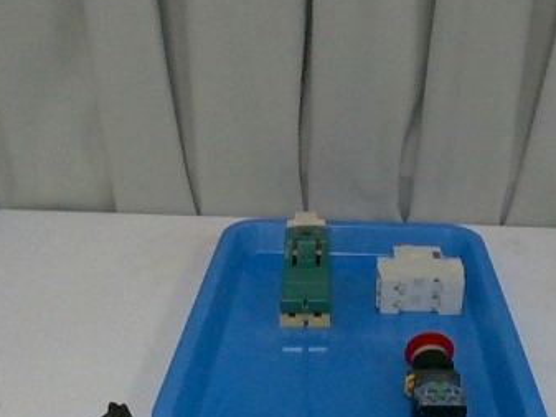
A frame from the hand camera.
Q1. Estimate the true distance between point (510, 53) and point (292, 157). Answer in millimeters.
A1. approximately 240 millimeters

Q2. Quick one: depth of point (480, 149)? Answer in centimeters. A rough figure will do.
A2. approximately 69 centimeters

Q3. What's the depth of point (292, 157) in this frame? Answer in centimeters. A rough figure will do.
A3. approximately 71 centimeters

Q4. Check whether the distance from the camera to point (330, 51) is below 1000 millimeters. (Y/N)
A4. Y

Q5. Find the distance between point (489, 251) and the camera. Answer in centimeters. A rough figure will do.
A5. approximately 69 centimeters

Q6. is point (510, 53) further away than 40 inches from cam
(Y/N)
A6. N

